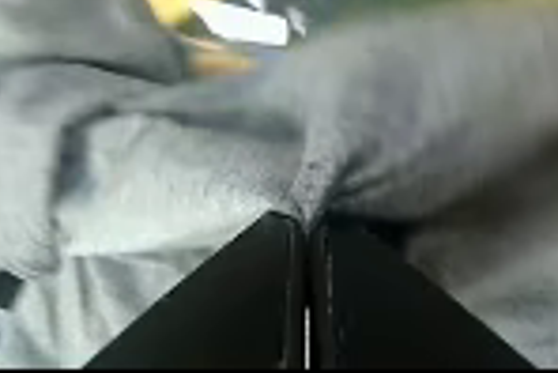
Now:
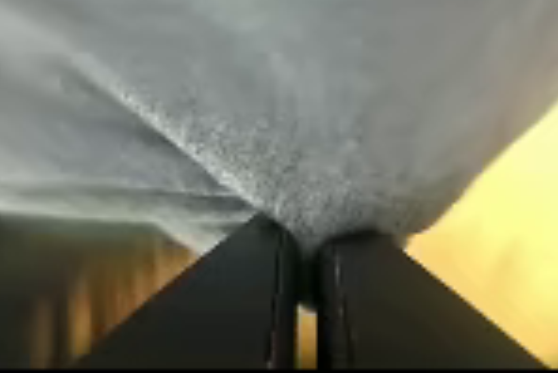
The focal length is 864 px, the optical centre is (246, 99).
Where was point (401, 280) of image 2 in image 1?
on the gripper
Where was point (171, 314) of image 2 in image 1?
on the gripper
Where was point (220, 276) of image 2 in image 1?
on the gripper
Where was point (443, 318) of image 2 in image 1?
on the gripper
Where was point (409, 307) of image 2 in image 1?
on the gripper
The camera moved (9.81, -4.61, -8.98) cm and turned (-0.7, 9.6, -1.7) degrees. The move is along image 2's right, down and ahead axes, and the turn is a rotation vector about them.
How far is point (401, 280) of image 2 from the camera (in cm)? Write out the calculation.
Match in image 1: it moves with the camera, so can't triangulate
Estimated depth ≈ 12.7 cm
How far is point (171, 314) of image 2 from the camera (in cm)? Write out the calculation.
Match in image 1: it moves with the camera, so can't triangulate
Estimated depth ≈ 11.5 cm
